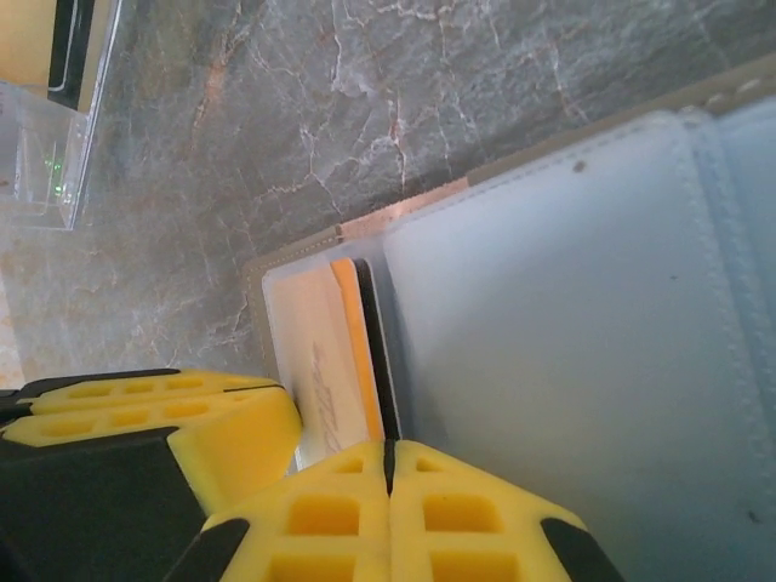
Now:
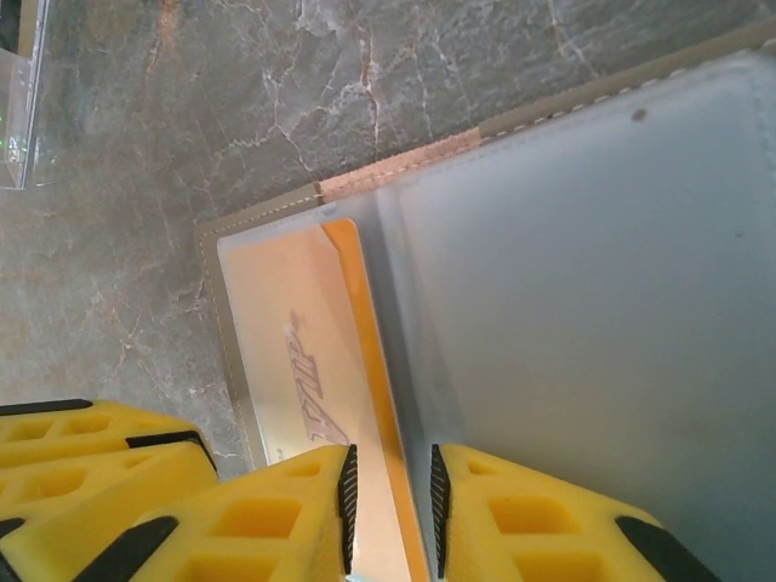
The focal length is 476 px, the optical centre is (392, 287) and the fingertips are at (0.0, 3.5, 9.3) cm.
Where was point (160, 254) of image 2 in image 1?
[199, 289]
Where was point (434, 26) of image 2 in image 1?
[454, 89]
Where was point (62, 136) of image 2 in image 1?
[112, 182]
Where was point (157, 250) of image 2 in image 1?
[196, 286]
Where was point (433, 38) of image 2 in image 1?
[453, 99]
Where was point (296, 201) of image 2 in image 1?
[321, 242]
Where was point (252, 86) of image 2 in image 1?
[290, 139]
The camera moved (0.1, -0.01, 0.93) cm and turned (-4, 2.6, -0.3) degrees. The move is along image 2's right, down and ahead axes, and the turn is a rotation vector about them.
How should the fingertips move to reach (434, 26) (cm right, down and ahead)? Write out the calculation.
In image 1: (454, 89)
Lens distortion: small
With the camera's turn undone = (454, 89) rotated by (4, -2.6, 0.3) degrees = (435, 50)
Disparity in y = 50 - 26 = 24 px
Pixels from centre = 50 - 287 = -237 px
Depth = (focal length * move down - pixels from centre * move ahead) / disparity = (476 * (-0.01) - (-237) * 0.93) / 24 = (-4.76 - (-220.41)) / 24 = 215.65 / 24 = 9.0 cm
Right of the camera = (x - centre x) * depth / focal length = (434 - 392) * 9.0 / 476 = 0.8 cm
Down from the camera = (y - centre y) * depth / focal length = (26 - 287) * 9.0 / 476 = -4.9 cm
From the fingertips = (right, down, depth) - fingertips = (0.8, -4.9, 9.0) - (0.0, 3.5, 9.3) = (0.8, -8.4, -0.3) cm
Between the fingers? no
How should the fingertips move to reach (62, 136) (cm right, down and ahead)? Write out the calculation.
In image 1: (112, 182)
Lens distortion: small
With the camera's turn undone = (112, 182) rotated by (4, -2.6, 0.3) degrees = (77, 141)
Disparity in x = 77 - 62 = 15 px
Pixels from centre = 77 - 392 = -315 px
Depth = (focal length * move right - pixels from centre * move ahead) / disparity = (476 * 0.1 - (-315) * 0.93) / 15 = (47.6 - (-292.95)) / 15 = 340.55 / 15 = 22.7 cm
Right of the camera: about -16.0 cm
Down from the camera: about -7.3 cm
From the fingertips = (right, down, depth) - fingertips = (-16.0, -7.3, 22.7) - (0.0, 3.5, 9.3) = (-16.0, -10.8, 13.4) cm
Between the fingers? no
